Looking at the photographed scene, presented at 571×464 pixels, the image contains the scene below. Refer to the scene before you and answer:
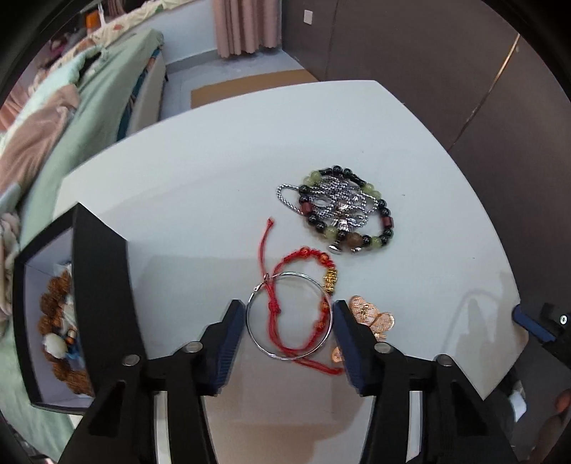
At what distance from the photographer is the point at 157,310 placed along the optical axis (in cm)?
12.0

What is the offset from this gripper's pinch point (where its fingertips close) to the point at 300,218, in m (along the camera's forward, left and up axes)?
(0.014, -0.009, 0.054)

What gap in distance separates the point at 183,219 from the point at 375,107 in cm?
22.2

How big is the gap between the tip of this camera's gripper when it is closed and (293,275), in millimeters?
19

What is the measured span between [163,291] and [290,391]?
0.329 ft

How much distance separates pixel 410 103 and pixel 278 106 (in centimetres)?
58.4

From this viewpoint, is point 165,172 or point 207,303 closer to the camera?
point 207,303

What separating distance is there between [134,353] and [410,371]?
0.468ft

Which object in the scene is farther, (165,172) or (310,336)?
(165,172)

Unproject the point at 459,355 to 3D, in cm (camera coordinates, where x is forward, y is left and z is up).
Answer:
(10.8, -12.5, -7.8)

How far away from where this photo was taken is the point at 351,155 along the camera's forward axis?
16.4 cm

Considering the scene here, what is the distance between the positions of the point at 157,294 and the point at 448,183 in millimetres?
253

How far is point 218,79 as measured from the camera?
0.952 meters

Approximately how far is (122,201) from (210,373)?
0.541 feet

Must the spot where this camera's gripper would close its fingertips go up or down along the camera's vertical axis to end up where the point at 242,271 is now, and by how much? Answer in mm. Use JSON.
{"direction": "up", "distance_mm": 21}

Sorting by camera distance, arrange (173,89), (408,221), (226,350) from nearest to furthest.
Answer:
(226,350) → (408,221) → (173,89)

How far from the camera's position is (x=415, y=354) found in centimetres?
11.2

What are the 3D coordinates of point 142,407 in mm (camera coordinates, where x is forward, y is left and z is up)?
(45, 47, -51)

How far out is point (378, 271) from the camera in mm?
132

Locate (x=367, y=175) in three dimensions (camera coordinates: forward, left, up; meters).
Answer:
(0.157, -0.063, 0.057)

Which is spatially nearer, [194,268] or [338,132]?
[194,268]

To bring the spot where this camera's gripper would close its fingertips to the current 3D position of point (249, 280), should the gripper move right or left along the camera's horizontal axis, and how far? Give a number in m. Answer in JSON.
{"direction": "left", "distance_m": 0.022}

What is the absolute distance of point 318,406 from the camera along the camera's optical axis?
103 mm

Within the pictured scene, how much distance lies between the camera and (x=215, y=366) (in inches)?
2.71

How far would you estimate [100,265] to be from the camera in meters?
0.094

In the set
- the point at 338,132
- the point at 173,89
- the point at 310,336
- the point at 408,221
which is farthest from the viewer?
the point at 173,89

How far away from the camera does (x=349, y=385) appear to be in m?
0.108
